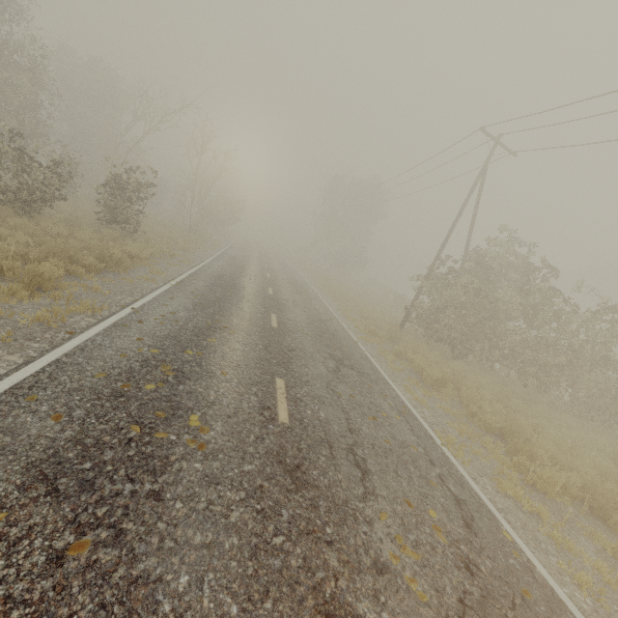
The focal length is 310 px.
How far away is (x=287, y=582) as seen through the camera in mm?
2699

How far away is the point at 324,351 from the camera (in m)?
9.29

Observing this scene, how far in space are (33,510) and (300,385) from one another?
14.6ft

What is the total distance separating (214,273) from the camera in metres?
14.6

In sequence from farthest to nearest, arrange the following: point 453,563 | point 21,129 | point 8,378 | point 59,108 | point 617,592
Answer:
point 59,108 → point 21,129 → point 617,592 → point 8,378 → point 453,563

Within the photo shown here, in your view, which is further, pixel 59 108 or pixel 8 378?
pixel 59 108

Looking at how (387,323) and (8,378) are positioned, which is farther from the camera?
(387,323)

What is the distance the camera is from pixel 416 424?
23.0 ft

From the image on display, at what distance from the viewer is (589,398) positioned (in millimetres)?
13047

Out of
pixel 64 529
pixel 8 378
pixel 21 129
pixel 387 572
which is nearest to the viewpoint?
pixel 64 529

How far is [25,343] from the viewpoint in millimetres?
4949

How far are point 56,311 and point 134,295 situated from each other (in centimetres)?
267

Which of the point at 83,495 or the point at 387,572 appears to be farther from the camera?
the point at 387,572

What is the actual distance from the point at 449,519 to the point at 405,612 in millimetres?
1859

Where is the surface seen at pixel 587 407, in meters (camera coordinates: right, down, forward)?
(12.05, 4.24, 13.37)

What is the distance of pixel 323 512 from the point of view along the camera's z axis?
3.57m

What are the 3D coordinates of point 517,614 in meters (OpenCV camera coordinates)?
(2.22, 3.27, 3.30)

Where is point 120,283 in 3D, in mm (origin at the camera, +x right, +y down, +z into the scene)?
(-5651, -766, 9250)

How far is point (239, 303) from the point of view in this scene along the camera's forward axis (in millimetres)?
10930

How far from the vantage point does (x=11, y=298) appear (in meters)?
6.08

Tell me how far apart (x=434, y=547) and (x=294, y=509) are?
1802 millimetres
